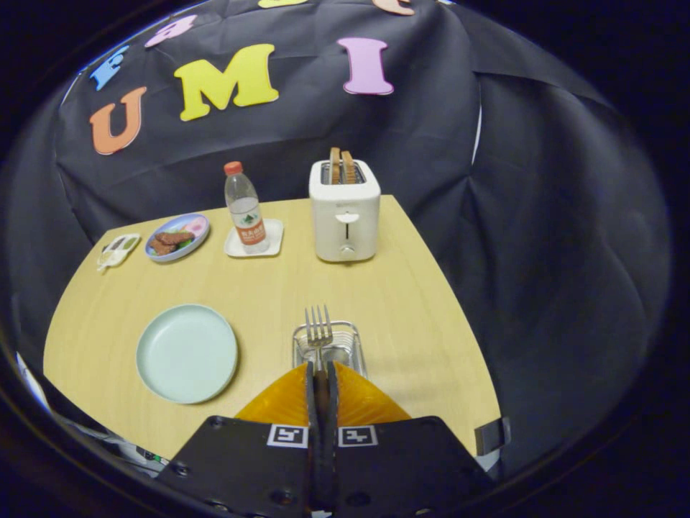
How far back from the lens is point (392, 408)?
8.0 centimeters

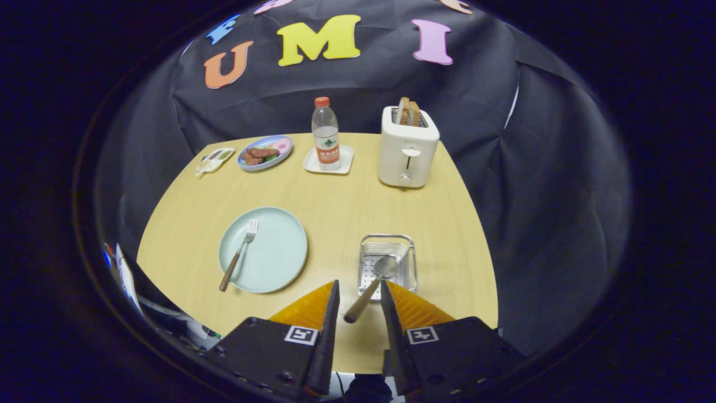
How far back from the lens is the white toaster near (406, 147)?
33.5 centimeters

